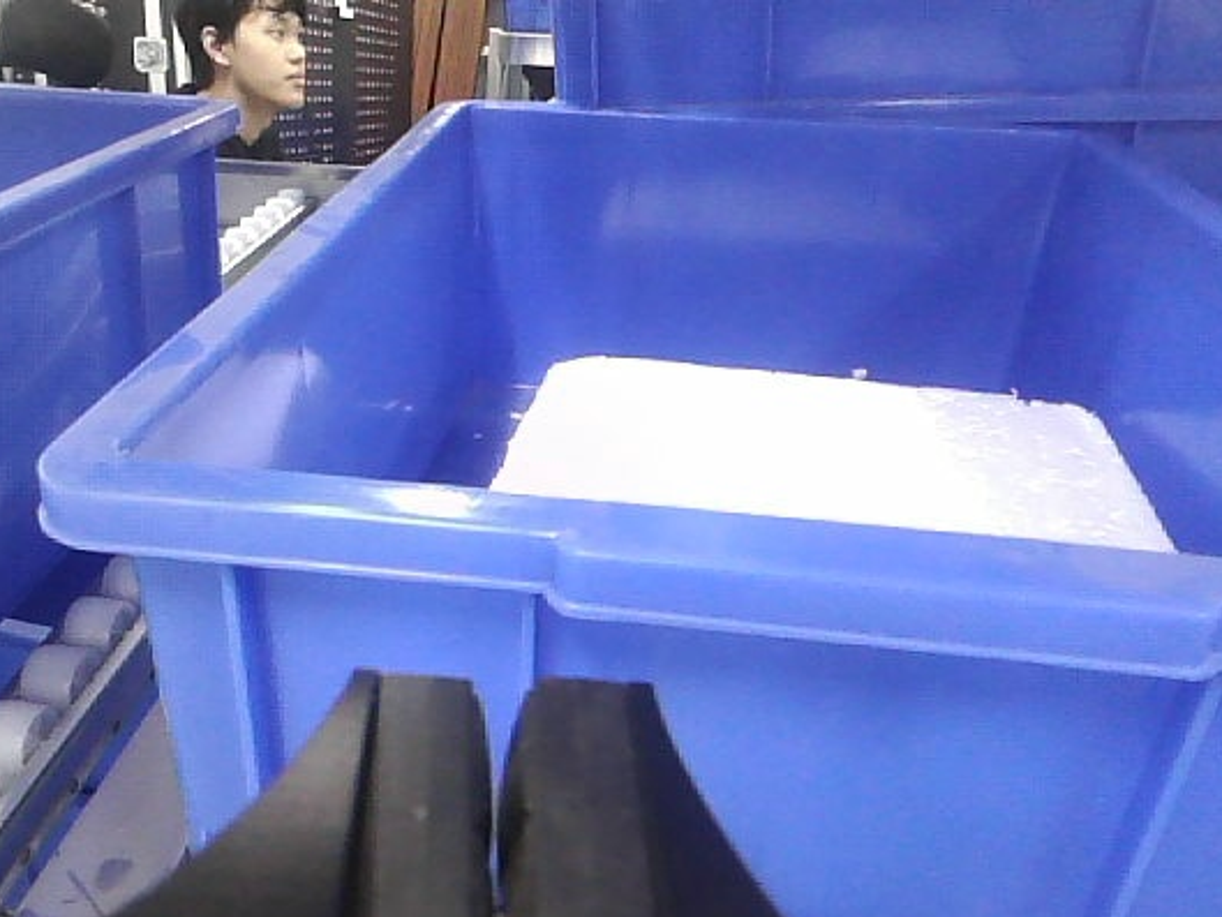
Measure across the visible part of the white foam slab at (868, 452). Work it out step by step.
Physical span ≈ 23.8 cm
Edges: (521, 421), (1136, 476)
Apparent span = √((1136 − 521)² + (476 − 421)²) = 617 px
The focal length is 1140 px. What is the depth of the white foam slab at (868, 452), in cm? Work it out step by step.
Depth = focal length × physical span / apparent span = 1140 × 23.8 / 617 = 44.0 cm
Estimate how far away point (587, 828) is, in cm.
9.1
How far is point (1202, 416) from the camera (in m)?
0.419
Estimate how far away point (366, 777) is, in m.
0.096
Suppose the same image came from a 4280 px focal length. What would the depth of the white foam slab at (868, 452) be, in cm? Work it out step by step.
Depth = focal length × physical span / apparent span = 4280 × 23.8 / 617 = 165.1 cm
